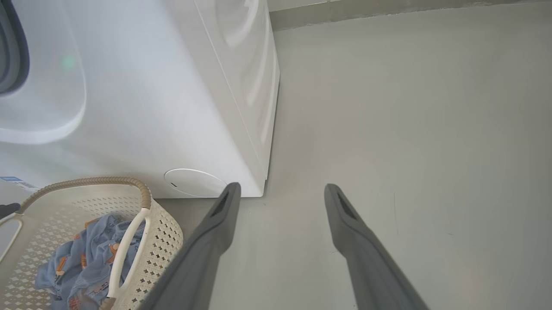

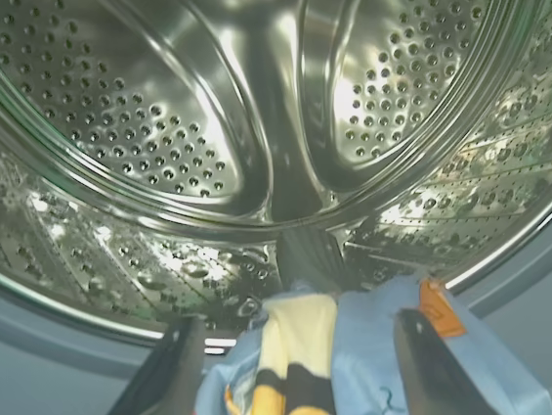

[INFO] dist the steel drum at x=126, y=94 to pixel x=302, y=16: 6 inches
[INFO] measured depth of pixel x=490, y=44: 17 inches
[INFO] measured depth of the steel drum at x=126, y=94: 17 inches
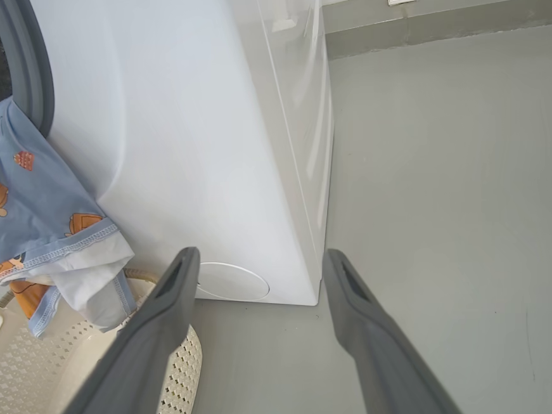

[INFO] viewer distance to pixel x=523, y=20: 27 inches
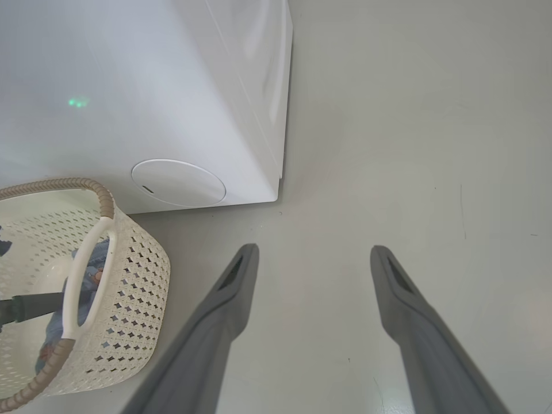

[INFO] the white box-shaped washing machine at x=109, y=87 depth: 9 inches
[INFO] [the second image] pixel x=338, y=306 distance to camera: 8 inches
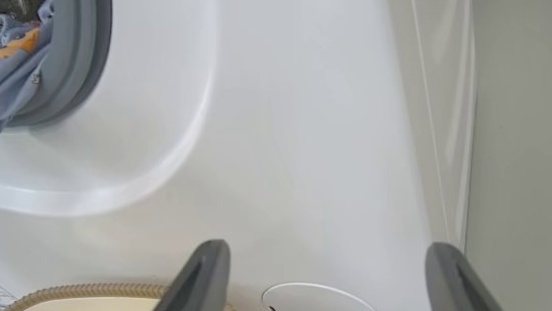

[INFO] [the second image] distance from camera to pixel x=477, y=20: 17 inches
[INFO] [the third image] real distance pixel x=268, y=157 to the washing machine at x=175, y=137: 3 inches
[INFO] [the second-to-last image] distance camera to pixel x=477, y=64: 16 inches
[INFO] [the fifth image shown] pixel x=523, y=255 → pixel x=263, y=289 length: 10 inches
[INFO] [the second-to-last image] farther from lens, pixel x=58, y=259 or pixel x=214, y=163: Pixel x=58, y=259
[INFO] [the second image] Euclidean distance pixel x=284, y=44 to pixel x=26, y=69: 8 inches
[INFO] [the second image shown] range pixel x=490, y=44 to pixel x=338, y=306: 13 inches
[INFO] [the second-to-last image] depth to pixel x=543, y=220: 11 inches
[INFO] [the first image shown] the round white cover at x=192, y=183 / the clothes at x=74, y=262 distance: 9 inches
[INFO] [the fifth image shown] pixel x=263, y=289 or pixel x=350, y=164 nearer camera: Pixel x=350, y=164
